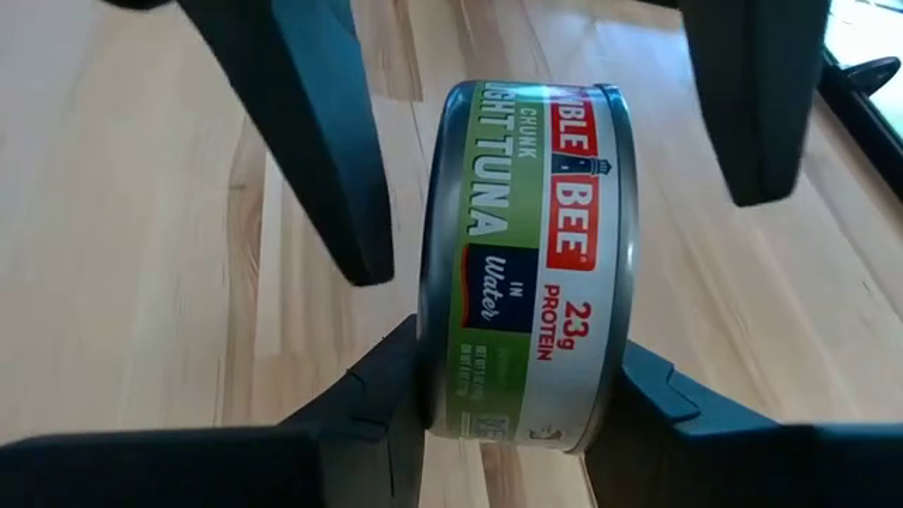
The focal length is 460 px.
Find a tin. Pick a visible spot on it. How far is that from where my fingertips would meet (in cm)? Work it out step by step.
Where the fingertips would meet: pixel (505, 332), depth ≈ 10.9 cm
Tin: pixel (528, 258), depth ≈ 7.2 cm
Forward = object depth - fingertip depth = 7.2 - 10.9 = -3.7 cm
Right of the fingertips ≈ 0.0 cm
Down from the fingertips ≈ -1.8 cm
Straight-line distance = √(forward² + right² + down²) = √((-3.7)² + 0.0² + (-1.8)²) = 4.1 cm
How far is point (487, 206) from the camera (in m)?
0.073
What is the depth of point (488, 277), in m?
0.073
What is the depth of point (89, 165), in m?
0.203
